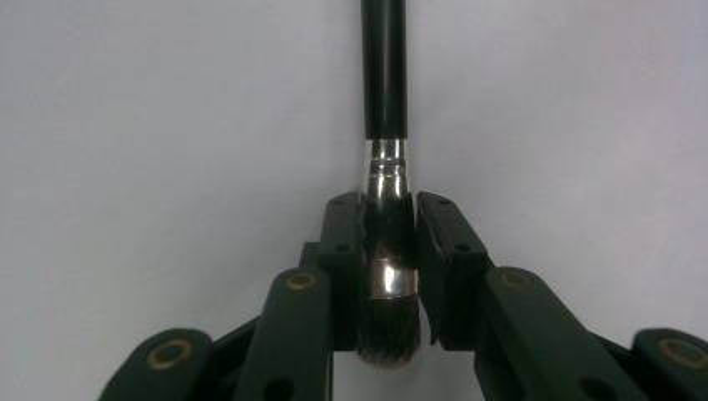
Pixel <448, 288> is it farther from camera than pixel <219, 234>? No.
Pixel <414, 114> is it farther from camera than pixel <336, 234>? Yes.
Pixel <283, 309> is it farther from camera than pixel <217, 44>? No.
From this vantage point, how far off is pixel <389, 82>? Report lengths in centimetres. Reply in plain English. Somewhere near 7.9 cm.
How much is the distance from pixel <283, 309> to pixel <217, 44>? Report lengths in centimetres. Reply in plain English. It's about 8.0 cm.
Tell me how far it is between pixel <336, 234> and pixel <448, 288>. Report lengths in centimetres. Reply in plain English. Around 2.6 cm, point to point.
